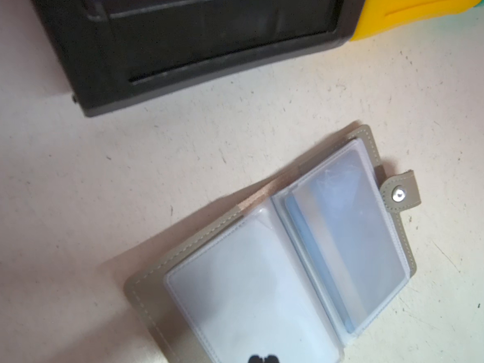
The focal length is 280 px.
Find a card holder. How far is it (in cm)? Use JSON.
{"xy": [282, 280], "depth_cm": 14.0}
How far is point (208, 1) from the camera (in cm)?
8.5
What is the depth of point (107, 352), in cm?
11.3
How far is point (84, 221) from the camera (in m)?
0.108
